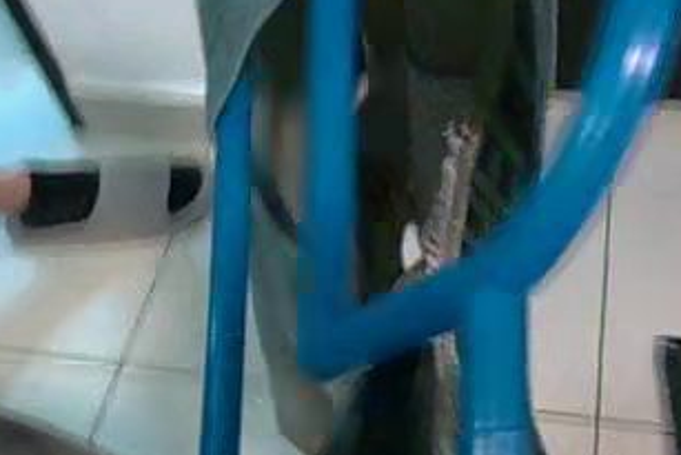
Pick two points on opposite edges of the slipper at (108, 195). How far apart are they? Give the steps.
Physical size ~ 10.2 cm
Opposite edges: (106, 159), (111, 241)
Size in pixels = sqrt((111 - 106)**2 + (241 - 159)**2) = 82 px
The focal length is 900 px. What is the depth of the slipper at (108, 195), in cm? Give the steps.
Depth = focal length * physical size / size in pixels = 900 * 10.2 / 82 = 112.0 cm
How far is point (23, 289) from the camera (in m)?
1.06
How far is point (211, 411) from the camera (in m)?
0.15
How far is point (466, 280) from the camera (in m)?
0.09
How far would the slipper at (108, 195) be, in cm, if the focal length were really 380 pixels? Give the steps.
Depth = focal length * physical size / size in pixels = 380 * 10.2 / 82 = 47.3 cm
